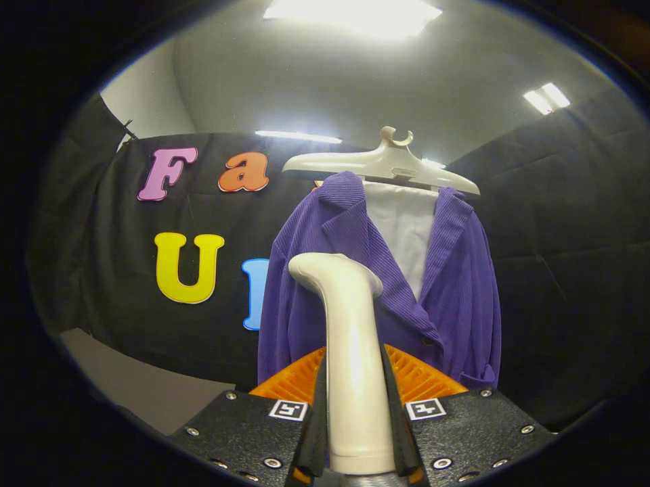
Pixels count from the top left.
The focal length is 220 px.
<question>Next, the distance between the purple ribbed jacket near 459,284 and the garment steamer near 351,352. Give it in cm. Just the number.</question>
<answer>26.5</answer>
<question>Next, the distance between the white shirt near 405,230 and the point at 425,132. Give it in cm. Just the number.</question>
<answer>300.0</answer>
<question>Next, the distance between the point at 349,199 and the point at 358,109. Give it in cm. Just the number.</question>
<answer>259.3</answer>
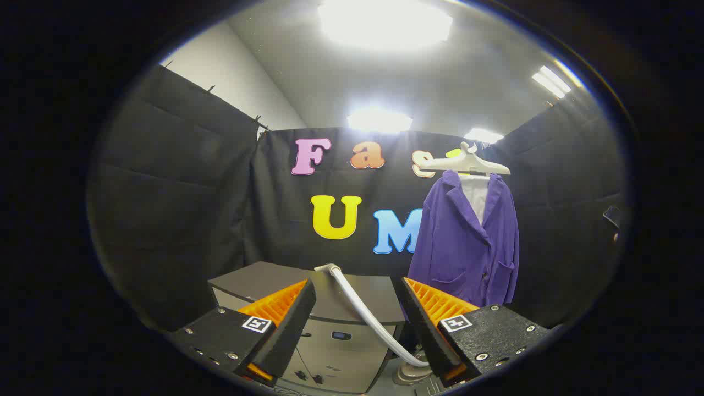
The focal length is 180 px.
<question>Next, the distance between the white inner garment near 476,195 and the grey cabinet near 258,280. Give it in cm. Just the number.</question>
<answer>79.6</answer>
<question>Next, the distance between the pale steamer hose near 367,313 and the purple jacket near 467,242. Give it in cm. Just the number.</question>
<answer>41.6</answer>
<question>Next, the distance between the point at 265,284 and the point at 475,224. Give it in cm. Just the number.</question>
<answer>68.5</answer>
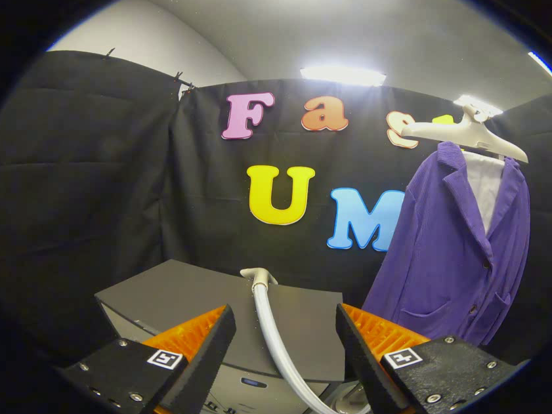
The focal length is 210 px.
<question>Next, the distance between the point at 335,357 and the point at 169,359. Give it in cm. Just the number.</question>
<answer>31.6</answer>
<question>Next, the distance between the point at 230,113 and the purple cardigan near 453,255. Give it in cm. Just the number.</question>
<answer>112.9</answer>
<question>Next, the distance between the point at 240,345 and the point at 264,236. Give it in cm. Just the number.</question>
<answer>73.6</answer>
